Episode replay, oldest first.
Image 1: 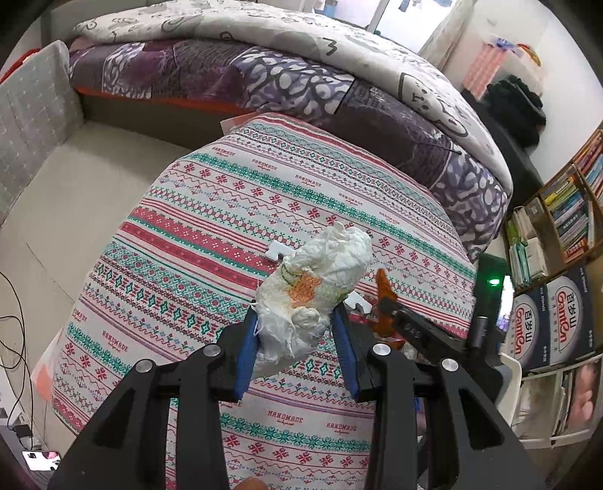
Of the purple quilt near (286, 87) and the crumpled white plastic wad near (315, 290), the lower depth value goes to the crumpled white plastic wad.
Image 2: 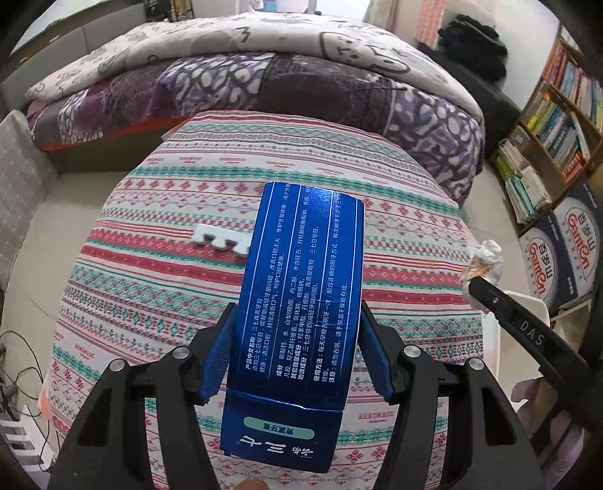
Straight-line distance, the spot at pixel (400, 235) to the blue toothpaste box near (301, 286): 23.5cm.
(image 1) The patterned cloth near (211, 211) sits 29.7cm from the camera.
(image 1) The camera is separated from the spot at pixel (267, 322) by 10.2cm.
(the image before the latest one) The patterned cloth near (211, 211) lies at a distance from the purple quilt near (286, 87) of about 32.7cm.
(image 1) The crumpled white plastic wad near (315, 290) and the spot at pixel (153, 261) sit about 23.5cm from each other.
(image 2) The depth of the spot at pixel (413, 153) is 43.9cm.
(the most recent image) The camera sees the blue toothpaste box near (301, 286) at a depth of 10.6cm.
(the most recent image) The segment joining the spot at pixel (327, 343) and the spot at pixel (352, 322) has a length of 1.5cm.
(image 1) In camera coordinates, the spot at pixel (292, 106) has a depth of 42.2cm.
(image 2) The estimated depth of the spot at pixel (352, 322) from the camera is 10.1cm.
